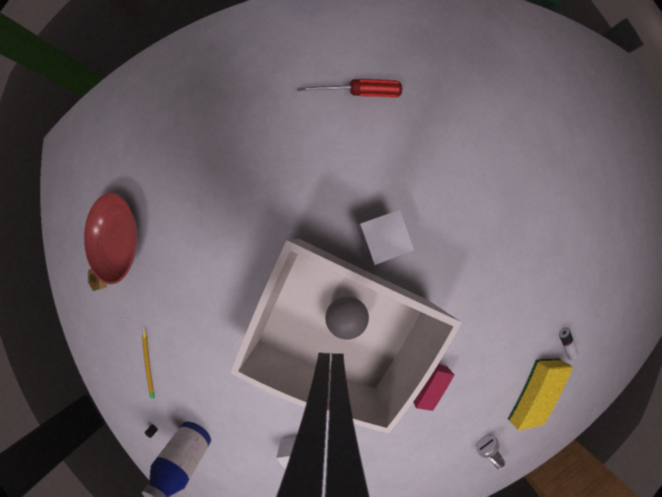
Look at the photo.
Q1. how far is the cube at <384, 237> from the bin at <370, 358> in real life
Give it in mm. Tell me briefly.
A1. It comes to 140mm.

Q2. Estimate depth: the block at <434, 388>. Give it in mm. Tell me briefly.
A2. 246mm.

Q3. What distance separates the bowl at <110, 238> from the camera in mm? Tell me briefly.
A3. Somewhere near 257mm.

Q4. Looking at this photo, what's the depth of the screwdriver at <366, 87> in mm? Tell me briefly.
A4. Around 233mm.

